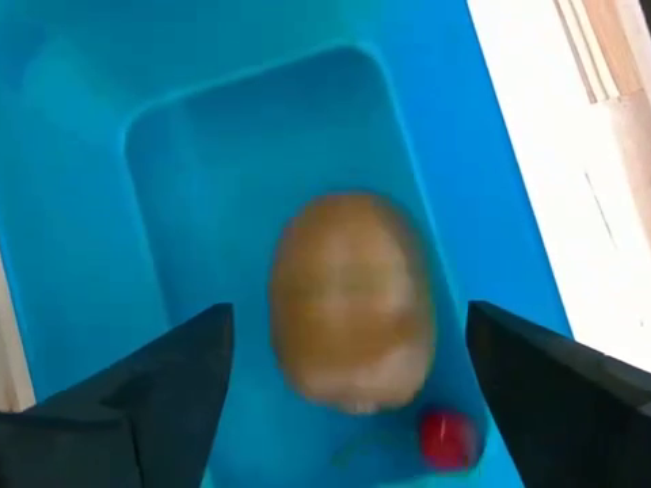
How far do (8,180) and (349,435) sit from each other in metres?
0.137

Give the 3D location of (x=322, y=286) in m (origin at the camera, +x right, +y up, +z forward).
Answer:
(-0.001, -0.013, 0.134)

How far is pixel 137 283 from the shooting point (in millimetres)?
158

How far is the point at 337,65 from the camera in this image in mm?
171

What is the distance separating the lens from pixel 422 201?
0.552 ft

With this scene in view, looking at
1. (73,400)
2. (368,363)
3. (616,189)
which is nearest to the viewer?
(73,400)

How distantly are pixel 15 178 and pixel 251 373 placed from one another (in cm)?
10.2

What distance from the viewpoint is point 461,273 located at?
0.160 m

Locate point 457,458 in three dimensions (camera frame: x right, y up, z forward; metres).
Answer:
(0.046, -0.075, 0.154)

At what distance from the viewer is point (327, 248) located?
0.136m

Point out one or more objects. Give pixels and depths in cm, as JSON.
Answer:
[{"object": "tub", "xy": [238, 176], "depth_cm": 17.1}]

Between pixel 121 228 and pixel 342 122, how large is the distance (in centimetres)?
9.1

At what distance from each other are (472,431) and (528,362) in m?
0.091

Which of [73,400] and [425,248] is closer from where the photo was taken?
[73,400]

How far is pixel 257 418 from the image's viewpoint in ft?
0.547

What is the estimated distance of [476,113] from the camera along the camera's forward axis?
11.2 cm

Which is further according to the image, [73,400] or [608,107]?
[608,107]

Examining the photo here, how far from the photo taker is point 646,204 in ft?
0.536
